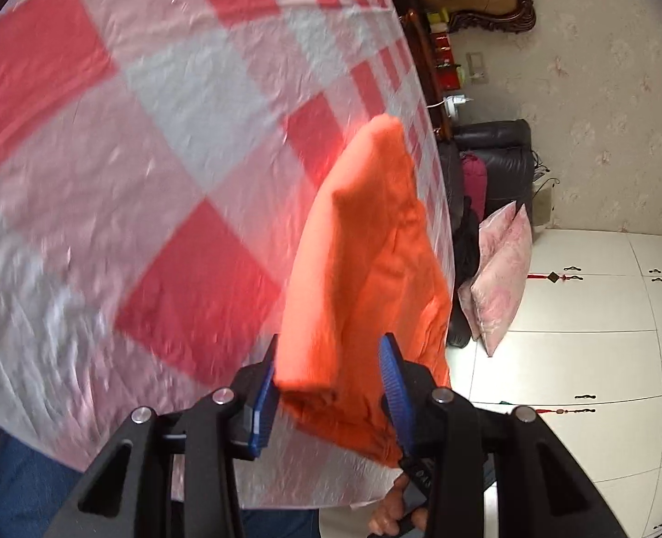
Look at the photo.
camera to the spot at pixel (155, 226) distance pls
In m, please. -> Roughly 0.077m from the viewpoint.
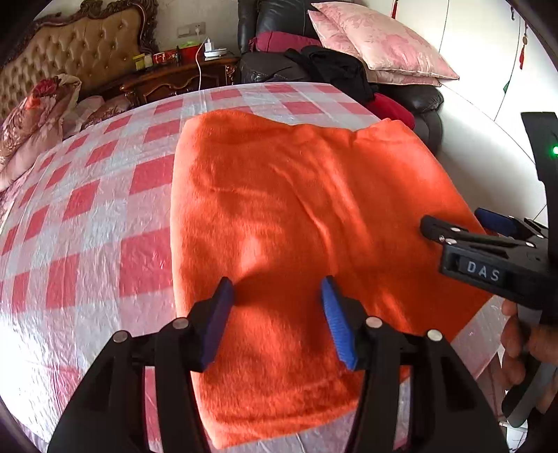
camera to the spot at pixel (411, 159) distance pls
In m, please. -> Roughly 0.182m from the viewpoint.
